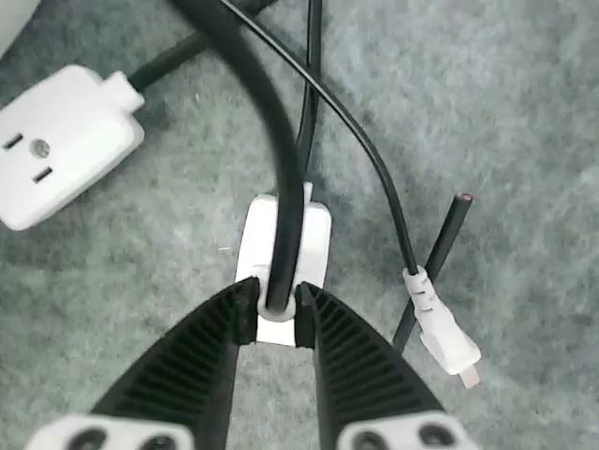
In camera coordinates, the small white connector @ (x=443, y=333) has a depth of 14.0 cm.
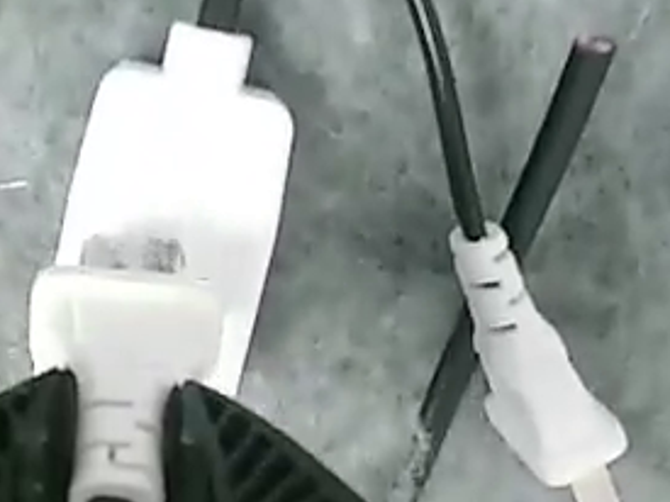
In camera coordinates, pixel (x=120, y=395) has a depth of 13.3 cm.
